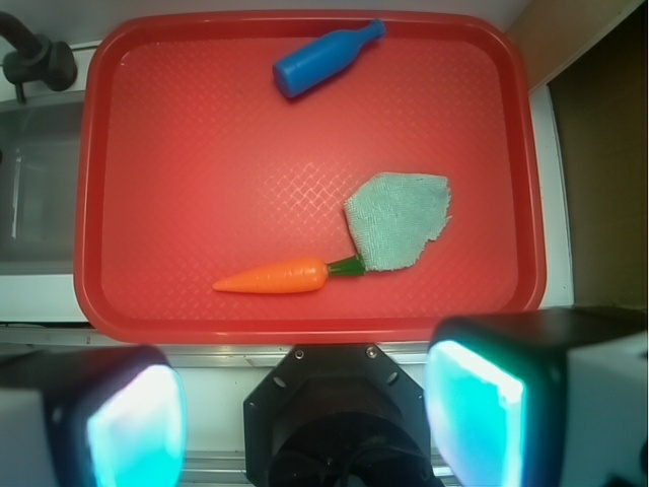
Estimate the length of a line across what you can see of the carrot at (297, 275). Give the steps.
Physical size ≈ 12.4 cm
Opposite edges: (213, 285), (364, 268)
Size in the image = √((364 − 213)² + (285 − 268)²) = 152 px
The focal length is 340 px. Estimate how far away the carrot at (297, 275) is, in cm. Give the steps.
Depth = focal length × physical size / size in the image = 340 × 12.4 / 152 = 27.7 cm
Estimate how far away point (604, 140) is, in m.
0.266
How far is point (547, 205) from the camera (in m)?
0.315
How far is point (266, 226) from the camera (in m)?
0.294
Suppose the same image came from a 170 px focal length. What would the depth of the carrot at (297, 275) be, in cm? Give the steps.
Depth = focal length × physical size / size in the image = 170 × 12.4 / 152 = 13.9 cm
